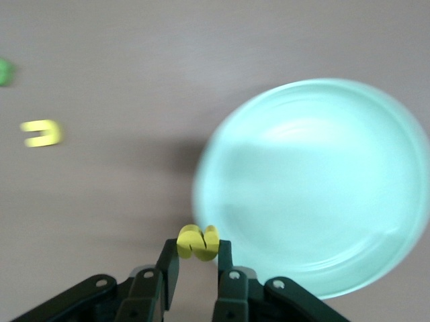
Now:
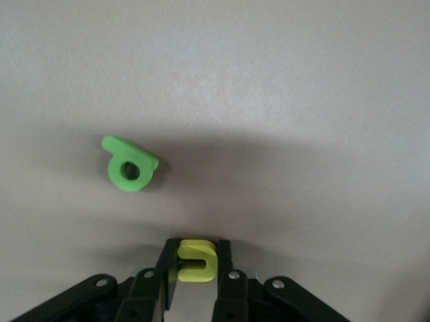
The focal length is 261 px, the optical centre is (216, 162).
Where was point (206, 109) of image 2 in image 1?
[34, 26]
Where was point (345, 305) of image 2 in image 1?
[153, 156]
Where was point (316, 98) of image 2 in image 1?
[103, 11]
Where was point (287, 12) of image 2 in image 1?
out of view
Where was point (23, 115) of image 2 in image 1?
out of view
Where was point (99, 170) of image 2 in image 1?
out of view
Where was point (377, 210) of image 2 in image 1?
[160, 85]
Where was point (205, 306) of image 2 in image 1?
[62, 165]
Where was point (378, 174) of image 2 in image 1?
[155, 59]
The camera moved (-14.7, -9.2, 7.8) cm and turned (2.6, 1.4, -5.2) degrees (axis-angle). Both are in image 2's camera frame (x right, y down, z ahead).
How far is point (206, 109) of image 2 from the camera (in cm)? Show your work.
Same point in image 1: (34, 26)
Lens distortion: small
With the camera's turn undone = (34, 26) rotated by (-2.6, -1.4, 5.2) degrees = (41, 23)
Parallax in x = 41 - 206 = -165 px
Pixels from centre = 41 - 216 = -175 px
Depth = (focal length · move right - pixels from centre · move ahead) / parallax = (261 · (-14.7) - (-175) · 7.8) / (-165) = (-3836.7 - (-1365)) / (-165) = -2471.7 / (-165) = 15.0 cm
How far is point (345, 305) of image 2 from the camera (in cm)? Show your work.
Same point in image 1: (153, 156)
Lens distortion: small
With the camera's turn undone = (153, 156) rotated by (-2.6, -1.4, 5.2) degrees = (147, 162)
Parallax in x = 147 - 345 = -198 px
Pixels from centre = 147 - 216 = -69 px
Depth = (focal length · move right - pixels from centre · move ahead) / parallax = (261 · (-14.7) - (-69) · 7.8) / (-198) = (-3836.7 - (-538.2)) / (-198) = -3298.5 / (-198) = 16.7 cm
